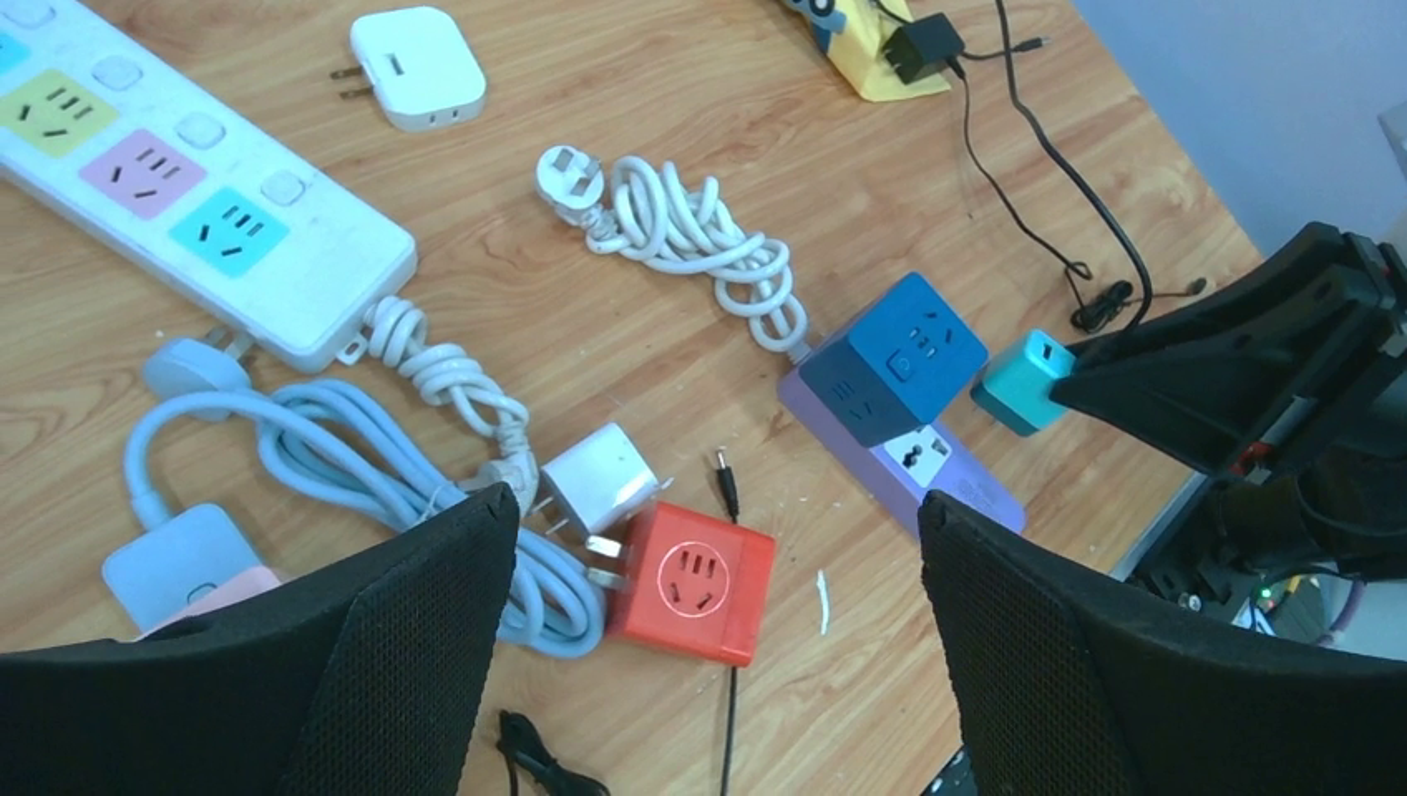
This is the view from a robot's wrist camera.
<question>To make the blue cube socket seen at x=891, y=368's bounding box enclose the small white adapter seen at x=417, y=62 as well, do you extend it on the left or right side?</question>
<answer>Left.</answer>
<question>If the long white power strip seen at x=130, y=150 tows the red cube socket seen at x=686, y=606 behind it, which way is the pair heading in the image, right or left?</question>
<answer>Left.</answer>
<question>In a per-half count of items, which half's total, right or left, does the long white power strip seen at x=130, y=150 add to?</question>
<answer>Left.</answer>
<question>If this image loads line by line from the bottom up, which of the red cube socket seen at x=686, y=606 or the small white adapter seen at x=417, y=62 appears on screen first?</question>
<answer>The red cube socket.</answer>
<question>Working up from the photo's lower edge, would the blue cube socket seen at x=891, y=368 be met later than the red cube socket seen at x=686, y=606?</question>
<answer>Yes.</answer>
